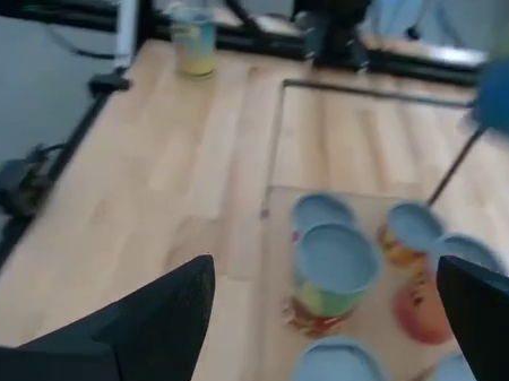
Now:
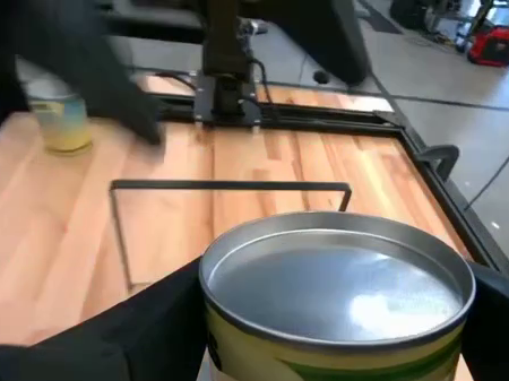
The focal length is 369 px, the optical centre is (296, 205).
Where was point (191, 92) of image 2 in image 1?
[300, 31]
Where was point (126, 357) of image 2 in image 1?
on the gripper
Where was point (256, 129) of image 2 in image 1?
[361, 72]
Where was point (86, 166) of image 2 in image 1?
[211, 91]
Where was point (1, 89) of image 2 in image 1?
[141, 18]
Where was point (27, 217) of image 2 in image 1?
[169, 126]
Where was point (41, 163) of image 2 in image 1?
[174, 84]
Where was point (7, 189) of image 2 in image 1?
[150, 102]
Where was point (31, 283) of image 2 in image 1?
[177, 178]
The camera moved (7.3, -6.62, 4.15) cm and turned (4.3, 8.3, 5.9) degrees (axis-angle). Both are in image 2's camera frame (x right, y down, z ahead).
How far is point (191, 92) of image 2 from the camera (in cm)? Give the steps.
In image 1: (300, 31)
Lens distortion: small
With the camera's turn undone = (300, 31) rotated by (-4.3, -8.3, -5.9) degrees = (231, 65)
Shift in x = 231 - 191 = 40 px
Pixels from centre = 231 - 296 = -65 px
Depth = (focal length * move right - pixels from centre * move ahead) / shift = (369 * 7.3 - (-65) * 4.15) / 40 = (2693.7 - (-269.75)) / 40 = 2963.45 / 40 = 74.1 cm
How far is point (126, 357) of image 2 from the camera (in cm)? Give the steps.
In image 1: it moves with the camera, so can't triangulate
Estimated depth: about 5.7 cm
